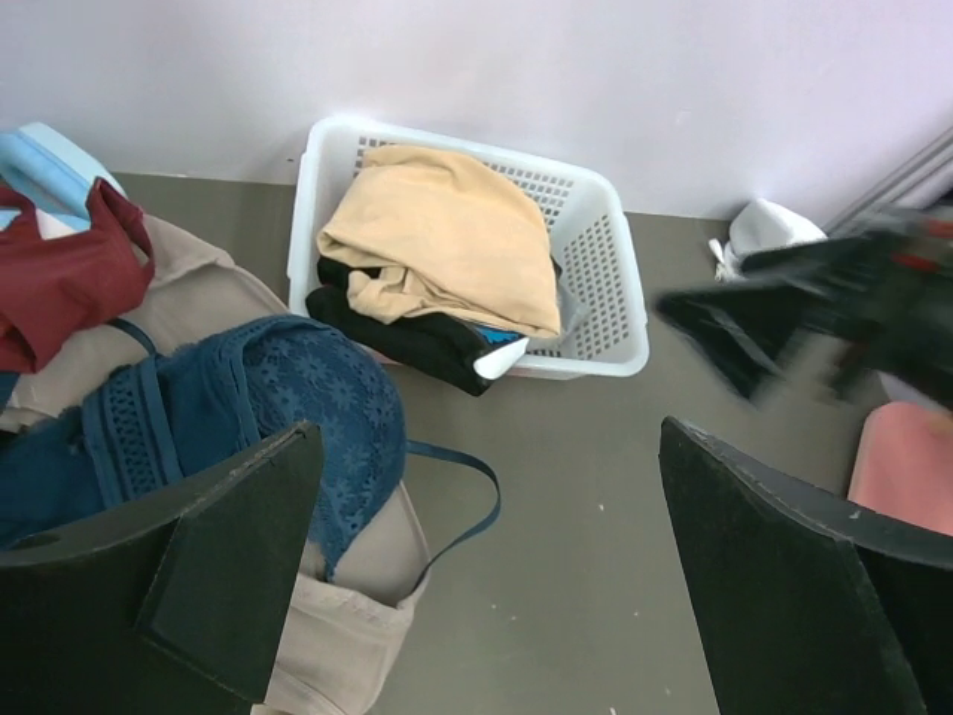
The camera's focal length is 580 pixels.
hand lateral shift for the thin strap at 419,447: Left by 4.3 centimeters
